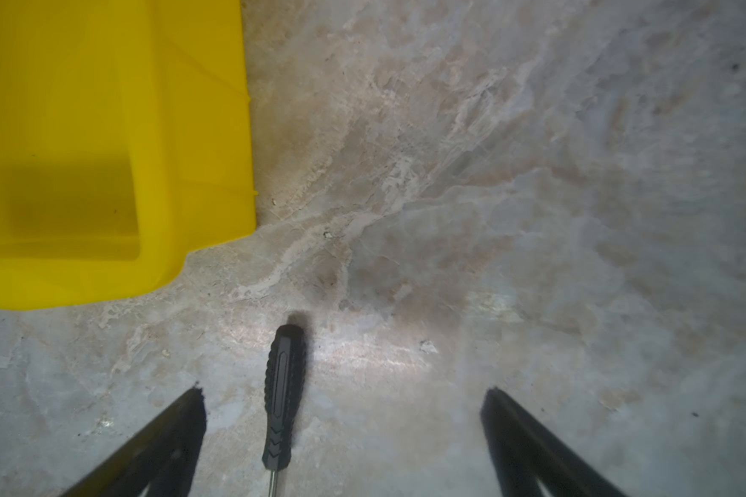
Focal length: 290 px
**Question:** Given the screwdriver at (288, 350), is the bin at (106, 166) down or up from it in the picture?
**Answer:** up

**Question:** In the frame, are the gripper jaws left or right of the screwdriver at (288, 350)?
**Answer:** right

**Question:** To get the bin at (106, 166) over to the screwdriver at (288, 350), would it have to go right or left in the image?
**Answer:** right

